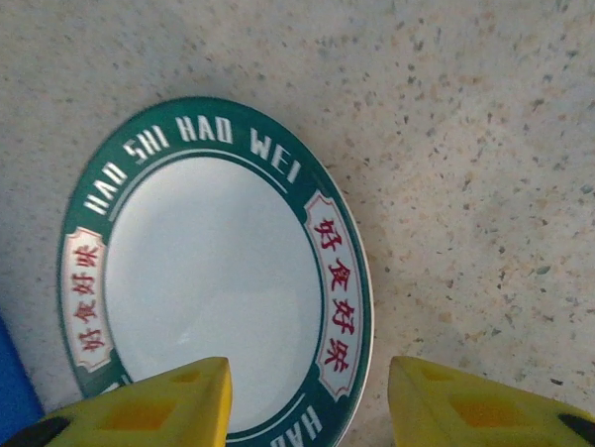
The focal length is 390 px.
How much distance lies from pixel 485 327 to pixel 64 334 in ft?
0.697

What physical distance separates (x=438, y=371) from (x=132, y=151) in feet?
0.574

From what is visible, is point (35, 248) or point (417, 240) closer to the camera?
point (417, 240)

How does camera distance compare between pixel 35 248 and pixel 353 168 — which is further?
pixel 35 248

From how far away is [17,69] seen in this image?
0.877 feet

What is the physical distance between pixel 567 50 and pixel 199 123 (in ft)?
0.463

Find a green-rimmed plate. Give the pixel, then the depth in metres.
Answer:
[213,279], 0.190 metres

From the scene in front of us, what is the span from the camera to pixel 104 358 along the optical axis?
0.211m

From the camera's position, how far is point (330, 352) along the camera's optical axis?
15.1cm

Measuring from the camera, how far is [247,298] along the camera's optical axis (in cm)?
18.0

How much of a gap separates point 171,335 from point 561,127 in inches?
7.60

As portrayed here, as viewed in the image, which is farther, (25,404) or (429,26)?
(25,404)

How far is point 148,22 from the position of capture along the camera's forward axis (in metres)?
0.211

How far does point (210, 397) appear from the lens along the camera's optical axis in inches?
2.97

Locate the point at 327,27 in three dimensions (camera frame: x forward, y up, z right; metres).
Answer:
(0.163, 0.082, 0.012)

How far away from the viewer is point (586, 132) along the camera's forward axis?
12.2 centimetres

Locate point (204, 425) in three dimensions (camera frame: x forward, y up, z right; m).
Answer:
(0.072, -0.038, -0.017)

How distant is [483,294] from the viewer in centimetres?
13.5
